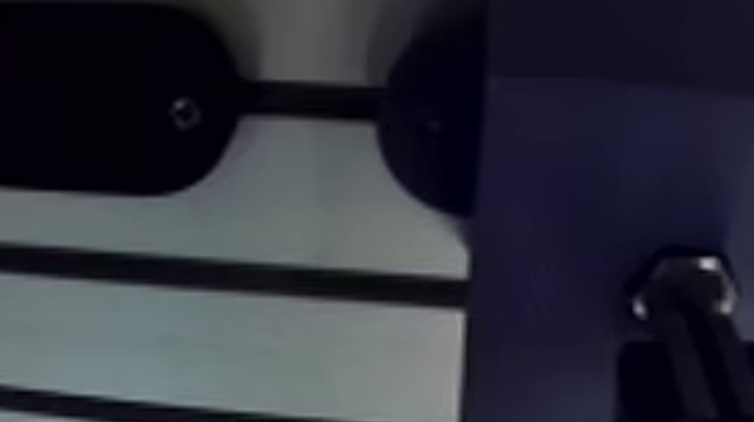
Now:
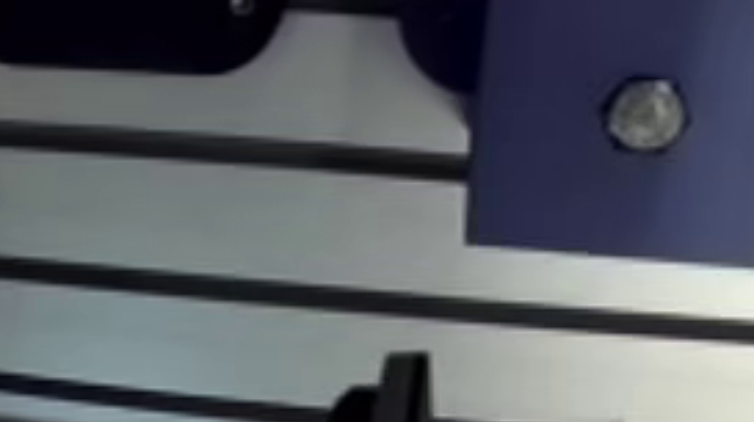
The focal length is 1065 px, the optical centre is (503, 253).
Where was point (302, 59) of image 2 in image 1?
[265, 171]
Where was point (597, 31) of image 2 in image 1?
[623, 191]
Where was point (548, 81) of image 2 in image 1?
[558, 253]
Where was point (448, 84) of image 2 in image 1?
[440, 205]
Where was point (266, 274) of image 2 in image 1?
[239, 406]
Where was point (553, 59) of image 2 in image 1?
[565, 226]
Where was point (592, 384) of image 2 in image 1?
out of view
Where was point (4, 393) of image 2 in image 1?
out of view
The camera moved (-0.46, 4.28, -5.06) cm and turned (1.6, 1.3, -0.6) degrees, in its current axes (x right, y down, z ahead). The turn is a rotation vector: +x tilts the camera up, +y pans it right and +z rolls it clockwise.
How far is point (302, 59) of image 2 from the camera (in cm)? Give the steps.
In image 1: (265, 171)
Lens distortion: small
Without the rotation = (265, 171) rotated by (-1.6, -1.3, 0.6) degrees = (241, 198)
Shift in y = 198 − 59 = 139 px
Pixels from centre = 198 − 253 = -55 px
Depth = (focal length × move down − pixels from centre × move ahead) ÷ shift = (1065 × 4.28 − (-55) × (-5.06)) ÷ 139 = (4558.2 − 278.3) ÷ 139 = 4279.9 ÷ 139 = 30.8 cm
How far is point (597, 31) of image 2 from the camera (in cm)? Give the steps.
In image 1: (623, 191)
Lens distortion: small
Without the rotation = (623, 191) rotated by (-1.6, -1.3, 0.6) degrees = (599, 222)
Shift in y = 222 − 31 = 191 px
Pixels from centre = 222 − 253 = -31 px
Depth = (focal length × move down − pixels from centre × move ahead) ÷ shift = (1065 × 4.28 − (-31) × (-5.06)) ÷ 191 = (4558.2 − 156.86) ÷ 191 = 4401.34 ÷ 191 = 23.0 cm
